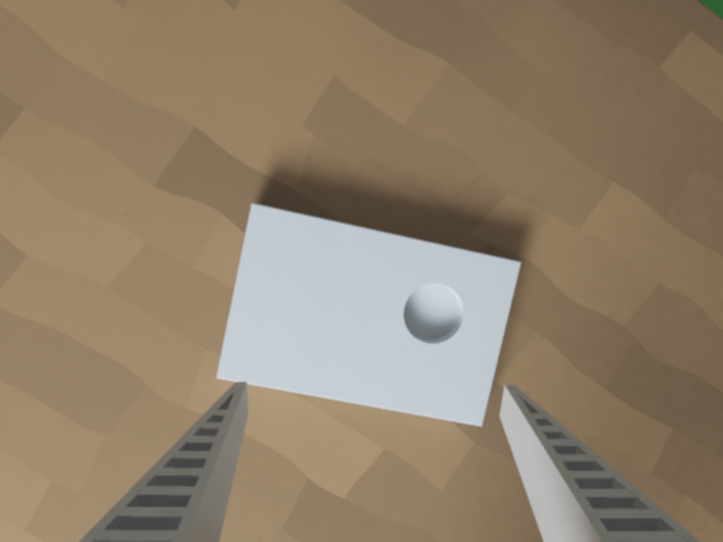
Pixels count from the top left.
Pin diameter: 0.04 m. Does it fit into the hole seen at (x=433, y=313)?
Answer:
no
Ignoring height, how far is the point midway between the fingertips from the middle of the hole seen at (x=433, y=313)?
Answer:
roughly 0.04 m
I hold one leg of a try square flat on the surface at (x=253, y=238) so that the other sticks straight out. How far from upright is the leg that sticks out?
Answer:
roughly 0°
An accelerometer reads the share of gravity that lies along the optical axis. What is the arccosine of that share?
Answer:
roughly 7°
